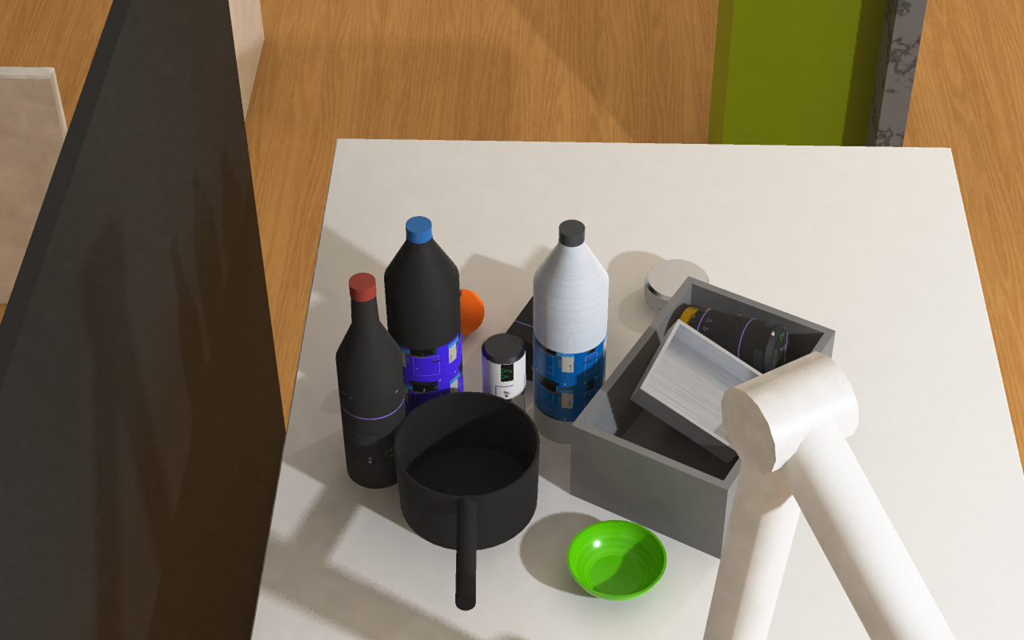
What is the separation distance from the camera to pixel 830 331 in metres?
2.26

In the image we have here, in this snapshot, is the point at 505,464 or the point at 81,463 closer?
the point at 81,463

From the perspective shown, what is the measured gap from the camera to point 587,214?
2.61 meters

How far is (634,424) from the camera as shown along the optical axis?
7.567 ft

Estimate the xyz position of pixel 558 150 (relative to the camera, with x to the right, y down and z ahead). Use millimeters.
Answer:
(67, -248, 2718)

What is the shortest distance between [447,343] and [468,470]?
0.17 meters

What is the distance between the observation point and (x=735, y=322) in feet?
7.38

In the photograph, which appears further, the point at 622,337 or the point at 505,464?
the point at 622,337

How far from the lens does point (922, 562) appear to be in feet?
7.04

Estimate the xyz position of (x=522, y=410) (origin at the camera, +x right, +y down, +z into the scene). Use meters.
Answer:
(0.012, 0.108, 2.197)

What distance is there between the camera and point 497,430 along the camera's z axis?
7.377ft

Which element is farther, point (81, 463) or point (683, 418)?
point (683, 418)

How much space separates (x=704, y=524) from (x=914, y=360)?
1.432 feet

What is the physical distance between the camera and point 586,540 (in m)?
2.14

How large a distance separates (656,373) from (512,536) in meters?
0.26

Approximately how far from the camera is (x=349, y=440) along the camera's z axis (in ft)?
7.21

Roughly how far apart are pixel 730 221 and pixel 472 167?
38.3 cm
